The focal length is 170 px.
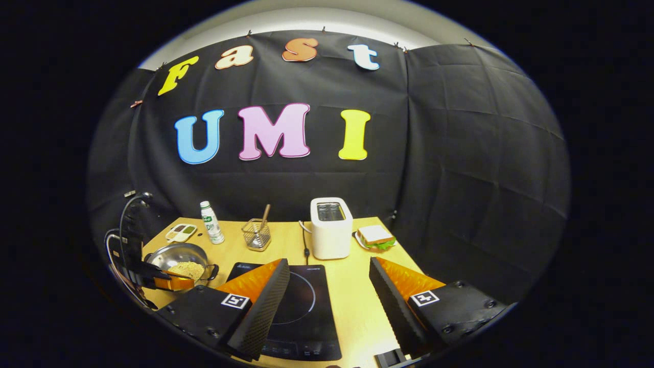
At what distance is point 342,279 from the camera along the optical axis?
411 mm

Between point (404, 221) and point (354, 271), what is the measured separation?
706 mm

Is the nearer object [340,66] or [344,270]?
[344,270]

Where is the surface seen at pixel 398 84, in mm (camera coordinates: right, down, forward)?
(482, -806, 832)

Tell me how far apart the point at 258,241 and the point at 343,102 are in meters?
0.88

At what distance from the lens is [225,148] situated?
0.74 m

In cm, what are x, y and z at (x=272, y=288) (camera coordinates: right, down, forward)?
(-3.8, 7.8, 8.8)

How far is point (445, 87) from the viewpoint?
0.61m

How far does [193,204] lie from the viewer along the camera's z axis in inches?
29.59

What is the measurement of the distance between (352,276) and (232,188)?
0.78 metres

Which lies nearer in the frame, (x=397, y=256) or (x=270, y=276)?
(x=270, y=276)

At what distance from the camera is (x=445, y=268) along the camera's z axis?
67.2 centimetres

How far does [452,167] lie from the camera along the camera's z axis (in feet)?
2.25

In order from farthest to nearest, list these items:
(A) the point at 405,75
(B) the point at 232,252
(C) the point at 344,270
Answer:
(A) the point at 405,75, (B) the point at 232,252, (C) the point at 344,270

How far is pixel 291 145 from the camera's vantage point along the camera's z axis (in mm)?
816

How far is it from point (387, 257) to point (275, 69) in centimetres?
116.8

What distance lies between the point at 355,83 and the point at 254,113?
0.62m

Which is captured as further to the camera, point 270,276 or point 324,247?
point 324,247

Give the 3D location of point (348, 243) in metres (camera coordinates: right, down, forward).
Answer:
(0.066, 0.197, 0.493)

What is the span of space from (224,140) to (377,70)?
1065 millimetres

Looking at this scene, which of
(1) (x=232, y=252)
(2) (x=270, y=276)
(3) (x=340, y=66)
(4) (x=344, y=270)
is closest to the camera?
(2) (x=270, y=276)

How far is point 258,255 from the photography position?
1.671ft

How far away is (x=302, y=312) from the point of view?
24.6cm
